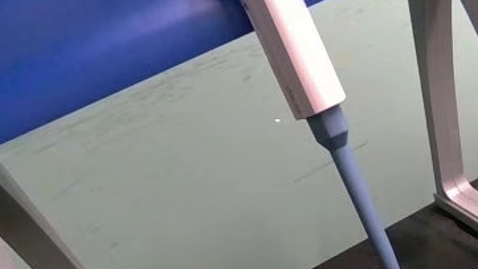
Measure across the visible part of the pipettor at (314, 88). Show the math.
True size ≈ 2.4 cm
Opposite edges: (288, 101), (338, 78)
Size in pixels = √((338 − 288)² + (101 − 78)²) = 55 px
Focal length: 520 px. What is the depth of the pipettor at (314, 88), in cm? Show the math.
Depth = focal length × true size / size in pixels = 520 × 2.4 / 55 = 22.7 cm
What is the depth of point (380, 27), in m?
0.69
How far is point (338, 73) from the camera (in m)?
0.69
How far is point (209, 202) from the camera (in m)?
0.68
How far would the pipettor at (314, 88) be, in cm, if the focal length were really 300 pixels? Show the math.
Depth = focal length × true size / size in pixels = 300 × 2.4 / 55 = 13.1 cm
